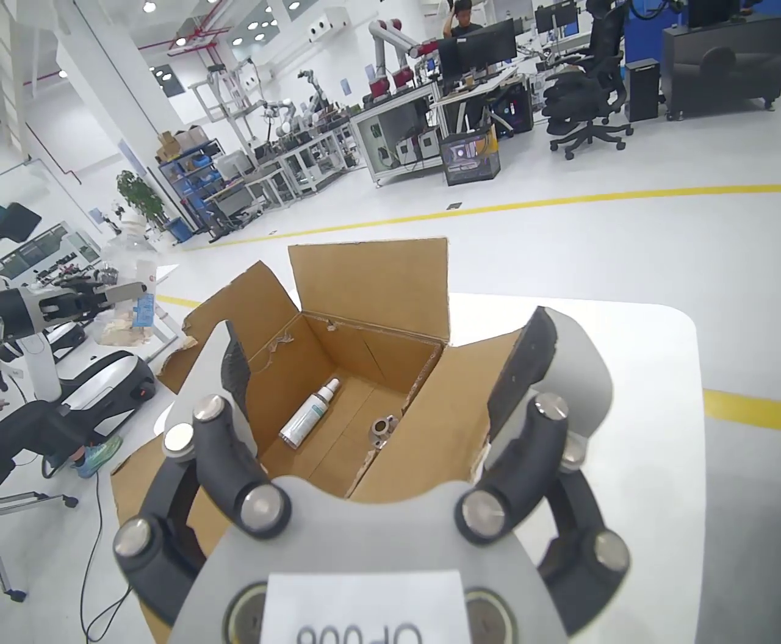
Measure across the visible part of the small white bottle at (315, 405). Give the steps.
Real size ≈ 13.8 cm
Opposite edges: (286, 443), (337, 378)
Apparent size = √((337 − 286)² + (443 − 378)²) = 83 px
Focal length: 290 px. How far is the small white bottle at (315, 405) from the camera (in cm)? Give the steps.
Distance from the camera = focal length × real size ÷ apparent size = 290 × 13.8 ÷ 83 = 48.2 cm
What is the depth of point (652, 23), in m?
2.371
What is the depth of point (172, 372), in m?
0.408
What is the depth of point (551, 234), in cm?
176.0
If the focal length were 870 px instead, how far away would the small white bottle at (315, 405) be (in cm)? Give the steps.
Distance from the camera = focal length × real size ÷ apparent size = 870 × 13.8 ÷ 83 = 144.7 cm
